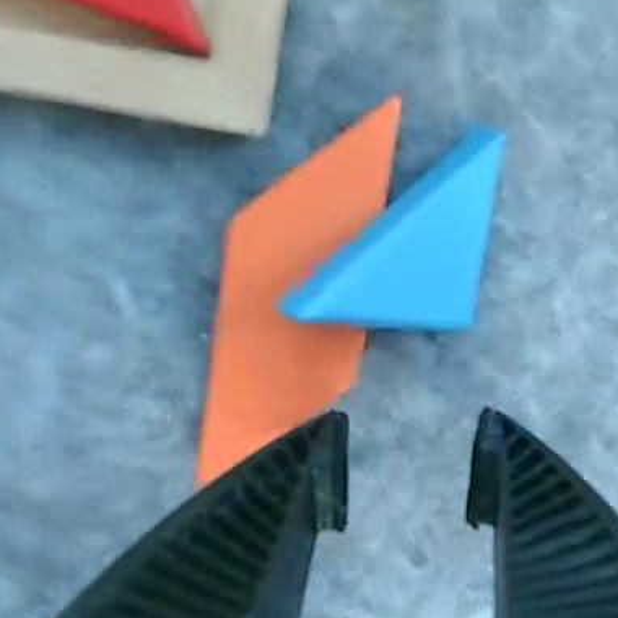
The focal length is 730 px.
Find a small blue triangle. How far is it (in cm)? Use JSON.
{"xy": [409, 249], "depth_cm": 11.5}
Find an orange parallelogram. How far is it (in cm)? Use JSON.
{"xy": [256, 355], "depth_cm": 12.5}
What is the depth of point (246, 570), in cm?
8.8
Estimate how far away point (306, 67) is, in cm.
12.4
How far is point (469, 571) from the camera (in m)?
0.141
